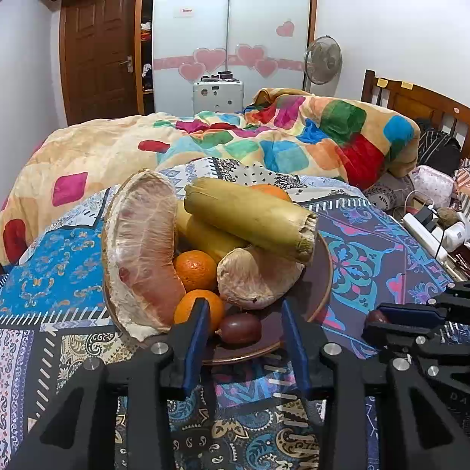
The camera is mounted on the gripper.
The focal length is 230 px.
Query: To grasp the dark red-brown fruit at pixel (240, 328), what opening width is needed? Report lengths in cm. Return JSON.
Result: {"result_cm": 2.8}
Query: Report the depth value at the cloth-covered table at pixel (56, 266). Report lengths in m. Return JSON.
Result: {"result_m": 0.193}
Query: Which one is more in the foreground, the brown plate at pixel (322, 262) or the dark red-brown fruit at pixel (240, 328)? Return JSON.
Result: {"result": "dark red-brown fruit"}
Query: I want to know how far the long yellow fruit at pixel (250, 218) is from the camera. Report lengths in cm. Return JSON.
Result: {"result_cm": 14.9}
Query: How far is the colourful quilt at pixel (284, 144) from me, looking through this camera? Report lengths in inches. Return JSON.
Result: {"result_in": 22.4}
